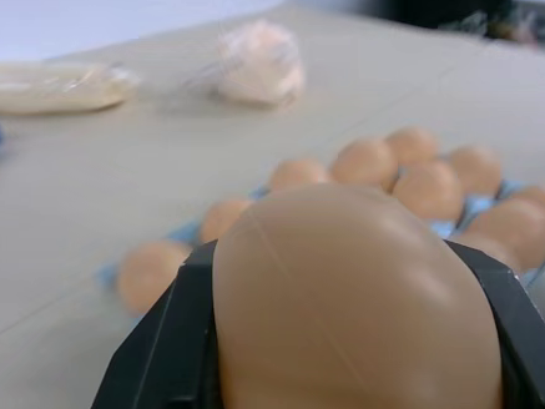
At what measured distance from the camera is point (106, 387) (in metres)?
0.061

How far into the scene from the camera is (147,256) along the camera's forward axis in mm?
212

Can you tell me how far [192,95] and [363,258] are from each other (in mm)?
497

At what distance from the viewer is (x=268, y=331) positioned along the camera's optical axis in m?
0.062

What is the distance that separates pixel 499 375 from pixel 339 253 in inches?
1.03

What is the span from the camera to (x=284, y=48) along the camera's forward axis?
50.2 centimetres

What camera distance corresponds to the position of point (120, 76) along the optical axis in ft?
1.661

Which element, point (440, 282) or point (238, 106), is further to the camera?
point (238, 106)

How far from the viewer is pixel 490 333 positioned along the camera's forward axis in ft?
0.208

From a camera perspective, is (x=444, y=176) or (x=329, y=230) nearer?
(x=329, y=230)

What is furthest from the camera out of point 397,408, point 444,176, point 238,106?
point 238,106

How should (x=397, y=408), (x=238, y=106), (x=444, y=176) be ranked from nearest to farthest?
(x=397, y=408) → (x=444, y=176) → (x=238, y=106)

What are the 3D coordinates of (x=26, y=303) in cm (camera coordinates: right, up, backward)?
(-12.7, -5.1, -25.7)

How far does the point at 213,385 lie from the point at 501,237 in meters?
0.209

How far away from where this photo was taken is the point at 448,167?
0.292 metres

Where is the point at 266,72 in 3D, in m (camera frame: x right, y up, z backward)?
(-0.006, 0.132, -0.498)

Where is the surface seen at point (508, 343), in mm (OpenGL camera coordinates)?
(31, -19, -63)

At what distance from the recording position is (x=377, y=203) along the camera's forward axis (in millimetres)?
71

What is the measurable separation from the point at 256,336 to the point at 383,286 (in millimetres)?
17

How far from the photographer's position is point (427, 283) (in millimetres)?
63

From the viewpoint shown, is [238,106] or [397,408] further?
[238,106]

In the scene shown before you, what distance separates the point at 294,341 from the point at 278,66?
1.523 ft
